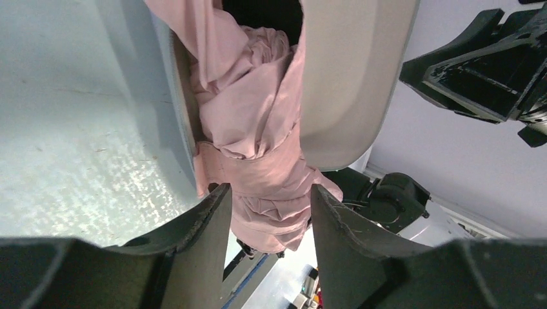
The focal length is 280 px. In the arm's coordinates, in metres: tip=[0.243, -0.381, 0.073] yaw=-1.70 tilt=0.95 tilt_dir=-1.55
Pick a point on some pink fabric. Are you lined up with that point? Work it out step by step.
Pink fabric: pixel (248, 65)
Spot straight below the gripper: (258, 182)
Gap right in the image ~ 0.011 m (as if seen from straight overhead; perspective puts the point's pixel left of the landing spot)
Gap up in the image ~ 0.060 m
Image right, in the arm's axes = (cos(yaw), sin(yaw)) = (cos(-1.70), sin(-1.70)) = (-0.129, -0.992)
Image up, in the arm's axes = (-sin(yaw), cos(yaw)) = (0.992, -0.129)
Move = gap right * image right + gap up * image up = 0.011 * (-0.129, -0.992) + 0.060 * (0.992, -0.129) = (0.058, -0.019) m
Target = tip + move = (0.243, -0.381) + (0.058, -0.019) = (0.301, -0.400) m
Distance to move = sqrt(0.058**2 + (-0.019)**2) = 0.061 m
Lined up (within 0.02 m)? 0.061 >= 0.02, so no
